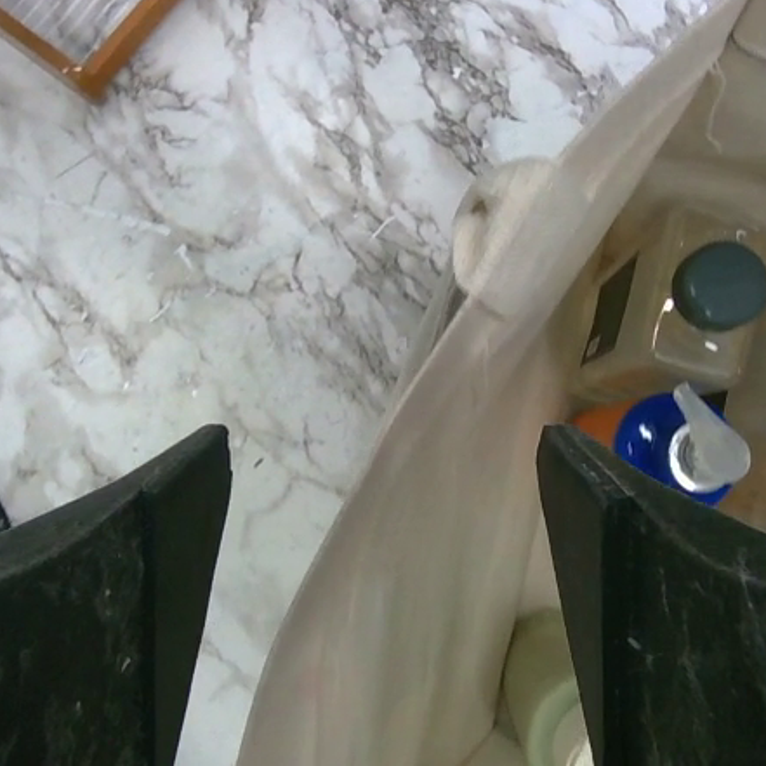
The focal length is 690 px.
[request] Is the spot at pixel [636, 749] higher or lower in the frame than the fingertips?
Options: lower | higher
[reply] lower
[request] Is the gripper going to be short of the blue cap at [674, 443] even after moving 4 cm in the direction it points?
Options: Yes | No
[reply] Yes
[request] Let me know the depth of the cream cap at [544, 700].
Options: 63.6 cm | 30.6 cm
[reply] 30.6 cm
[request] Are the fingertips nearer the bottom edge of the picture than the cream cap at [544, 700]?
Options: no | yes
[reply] no
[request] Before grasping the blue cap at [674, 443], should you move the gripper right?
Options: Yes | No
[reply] Yes
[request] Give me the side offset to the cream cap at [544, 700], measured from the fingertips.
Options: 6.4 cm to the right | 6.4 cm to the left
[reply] 6.4 cm to the right
